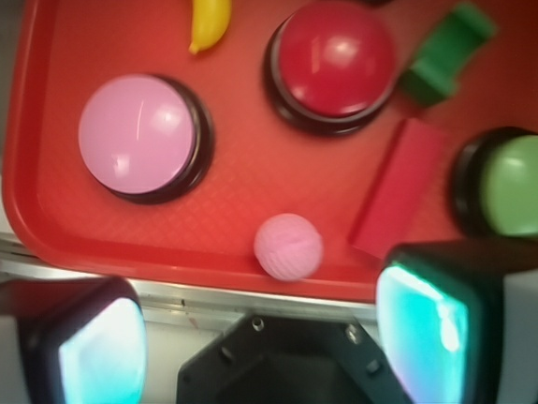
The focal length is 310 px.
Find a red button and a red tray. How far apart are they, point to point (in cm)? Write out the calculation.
Red button: pixel (335, 48), depth ≈ 17.8 cm
Red tray: pixel (109, 15), depth ≈ 21.1 cm
Offset across the image ≈ 15.8 cm
Depth offset = 21.1 − 17.8 = 3.3 cm
Total distance = √(offset across the image² + depth offset²) = √(15.8² + 3.3²) = 16.1 cm
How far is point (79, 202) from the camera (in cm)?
20.9
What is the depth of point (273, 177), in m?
0.208
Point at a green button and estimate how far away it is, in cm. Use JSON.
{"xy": [526, 192], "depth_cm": 17.8}
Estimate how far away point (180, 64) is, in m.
0.210
